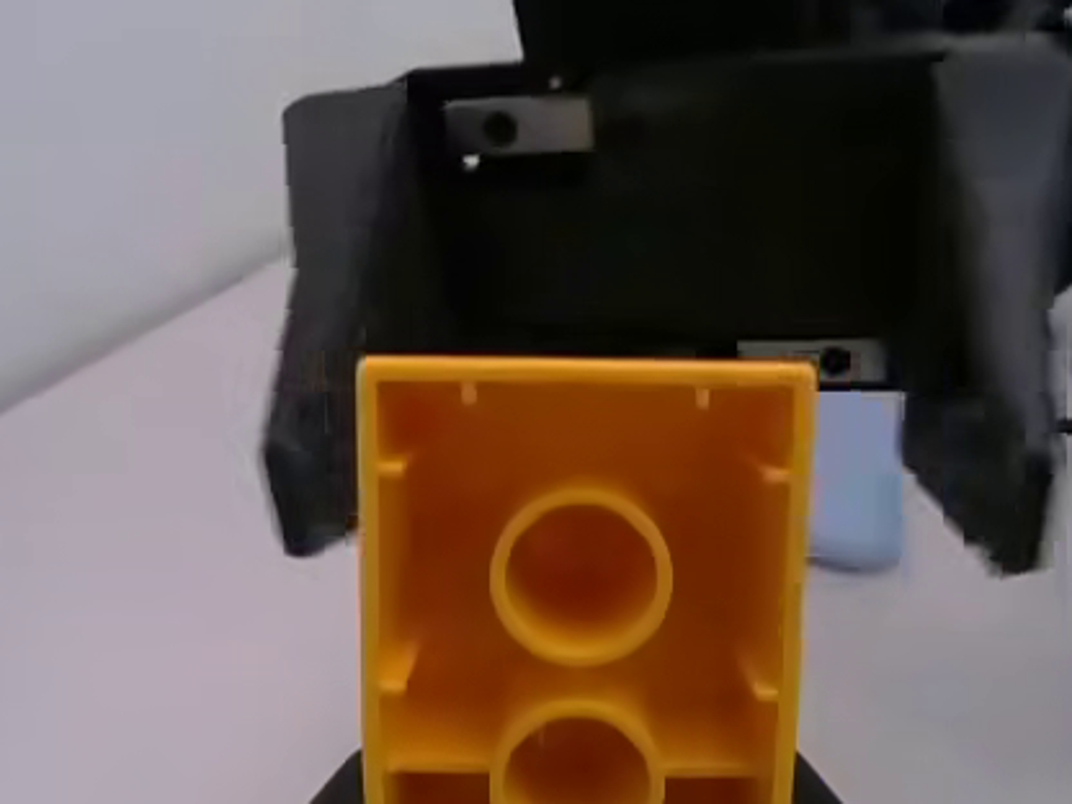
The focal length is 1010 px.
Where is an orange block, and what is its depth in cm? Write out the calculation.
Position in the image: (586, 524)
Edges: (364, 704), (794, 704)
Span in pixels = 794 - 364 = 430 px
Real span ≈ 3.4 cm
Distance = focal length * real span / span in pixels = 1010 * 3.4 / 430 = 8.0 cm
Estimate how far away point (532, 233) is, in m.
0.181
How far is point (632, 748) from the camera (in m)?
0.085
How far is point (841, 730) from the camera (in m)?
0.431
